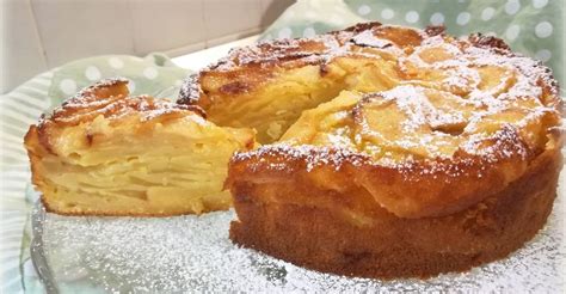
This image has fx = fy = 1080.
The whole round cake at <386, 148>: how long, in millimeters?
Roughly 179 mm at its longest.
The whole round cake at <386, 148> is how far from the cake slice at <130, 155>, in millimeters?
I'd say 138 mm.
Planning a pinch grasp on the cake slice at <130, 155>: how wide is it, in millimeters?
67 mm wide.
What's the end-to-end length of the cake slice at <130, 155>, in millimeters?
About 115 mm.
